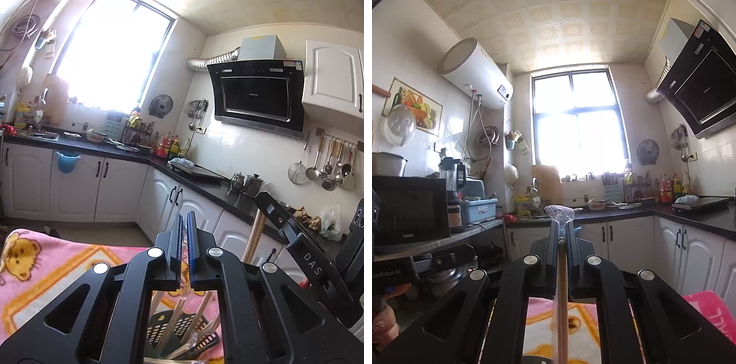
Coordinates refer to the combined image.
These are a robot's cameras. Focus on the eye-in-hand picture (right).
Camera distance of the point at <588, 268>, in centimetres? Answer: About 7 cm.
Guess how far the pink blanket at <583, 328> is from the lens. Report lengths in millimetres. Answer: About 349 mm.
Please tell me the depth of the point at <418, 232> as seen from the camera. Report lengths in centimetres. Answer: About 49 cm.
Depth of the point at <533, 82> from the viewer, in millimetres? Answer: About 2233 mm.
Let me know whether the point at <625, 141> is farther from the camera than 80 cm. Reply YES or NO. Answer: YES.
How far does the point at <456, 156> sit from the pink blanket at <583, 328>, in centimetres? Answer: About 154 cm.
